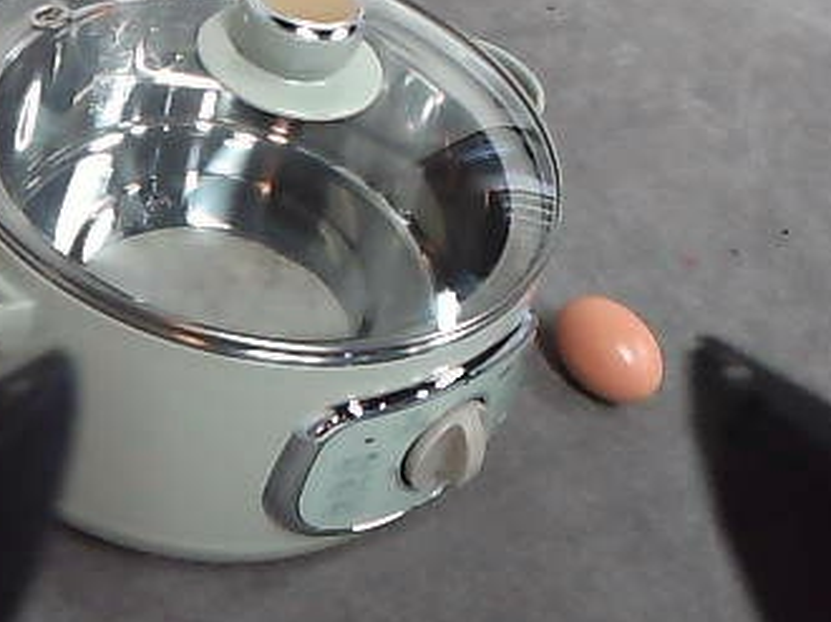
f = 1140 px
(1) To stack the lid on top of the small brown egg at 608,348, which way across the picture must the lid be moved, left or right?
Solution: right
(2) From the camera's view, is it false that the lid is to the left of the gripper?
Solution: no
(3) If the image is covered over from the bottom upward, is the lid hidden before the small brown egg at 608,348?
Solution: no
